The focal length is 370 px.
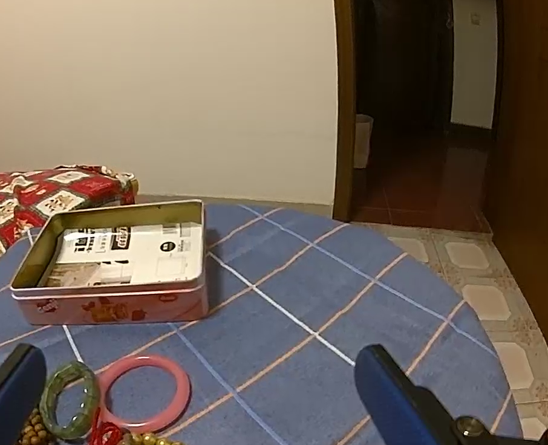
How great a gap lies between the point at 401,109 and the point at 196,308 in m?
2.960

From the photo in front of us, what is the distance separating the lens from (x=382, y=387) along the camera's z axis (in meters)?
0.094

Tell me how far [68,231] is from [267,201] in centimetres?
124.8

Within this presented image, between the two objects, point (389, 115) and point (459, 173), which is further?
point (389, 115)

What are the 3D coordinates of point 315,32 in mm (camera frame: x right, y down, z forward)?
(184, -706, 1257)

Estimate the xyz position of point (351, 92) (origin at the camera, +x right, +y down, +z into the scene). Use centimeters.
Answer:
(31.7, -50.0, 136.0)

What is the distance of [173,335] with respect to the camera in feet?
1.037

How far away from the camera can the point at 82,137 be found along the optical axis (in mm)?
1567

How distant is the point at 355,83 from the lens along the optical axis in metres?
1.363

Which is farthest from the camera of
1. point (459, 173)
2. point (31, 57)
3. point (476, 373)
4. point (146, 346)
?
point (459, 173)

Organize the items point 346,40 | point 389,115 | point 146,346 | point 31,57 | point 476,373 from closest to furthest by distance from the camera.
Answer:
point 476,373 → point 146,346 → point 346,40 → point 31,57 → point 389,115

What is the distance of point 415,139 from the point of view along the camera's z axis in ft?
9.092

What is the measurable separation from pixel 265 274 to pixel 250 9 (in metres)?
1.202

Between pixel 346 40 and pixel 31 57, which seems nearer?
pixel 346 40

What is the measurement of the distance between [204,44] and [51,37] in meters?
0.743

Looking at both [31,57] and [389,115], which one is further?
[389,115]

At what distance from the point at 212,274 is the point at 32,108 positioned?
1.697 metres

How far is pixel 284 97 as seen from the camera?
1401 millimetres

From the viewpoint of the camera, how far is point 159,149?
156.5cm

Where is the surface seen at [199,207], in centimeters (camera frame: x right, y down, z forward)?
(-8.9, -1.8, 44.0)

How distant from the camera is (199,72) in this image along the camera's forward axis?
137.5 cm

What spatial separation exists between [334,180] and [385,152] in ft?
3.596

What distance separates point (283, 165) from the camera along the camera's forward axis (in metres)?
1.556
